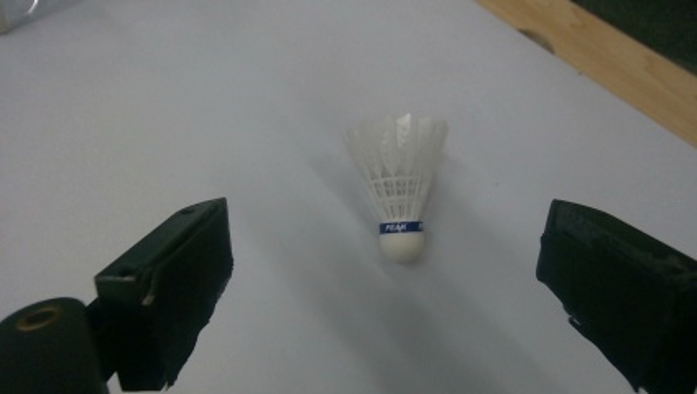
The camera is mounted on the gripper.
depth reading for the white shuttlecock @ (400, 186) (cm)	20
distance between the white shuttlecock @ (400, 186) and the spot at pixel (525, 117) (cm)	13
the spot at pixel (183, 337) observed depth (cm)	7
